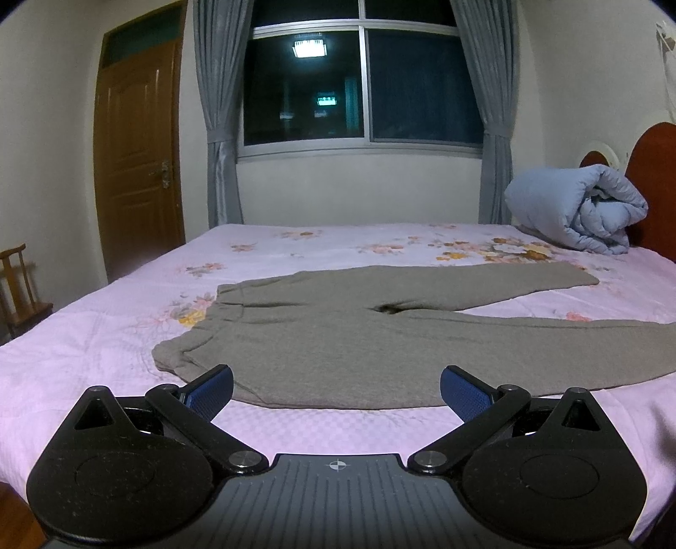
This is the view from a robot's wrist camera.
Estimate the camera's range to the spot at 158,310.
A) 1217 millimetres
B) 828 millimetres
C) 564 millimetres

C)

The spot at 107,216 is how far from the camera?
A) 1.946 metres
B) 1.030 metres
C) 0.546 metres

A)

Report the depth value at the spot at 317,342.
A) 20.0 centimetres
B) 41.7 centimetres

B)

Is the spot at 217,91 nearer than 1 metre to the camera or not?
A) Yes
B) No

B)

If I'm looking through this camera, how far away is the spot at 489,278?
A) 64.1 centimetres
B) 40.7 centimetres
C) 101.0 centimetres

A)

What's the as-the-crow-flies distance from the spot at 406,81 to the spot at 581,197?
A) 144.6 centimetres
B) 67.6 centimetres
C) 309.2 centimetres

A)

